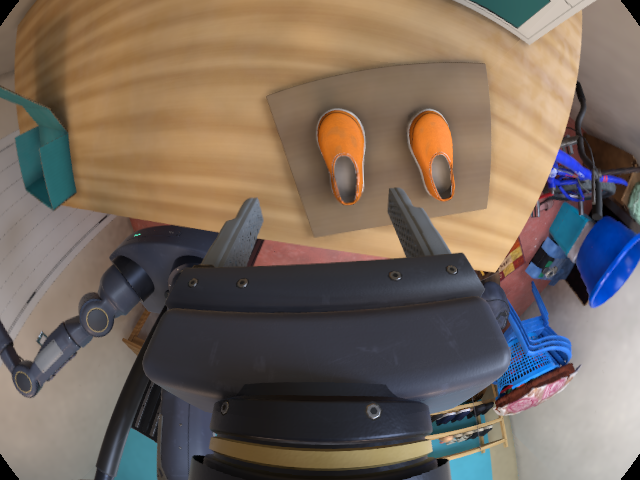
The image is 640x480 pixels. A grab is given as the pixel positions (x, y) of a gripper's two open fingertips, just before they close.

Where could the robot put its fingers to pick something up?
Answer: [[403, 160], [455, 151]]

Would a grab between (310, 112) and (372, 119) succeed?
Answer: No

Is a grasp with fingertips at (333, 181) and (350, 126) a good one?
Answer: No

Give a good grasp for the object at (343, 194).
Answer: [[311, 154], [371, 156]]

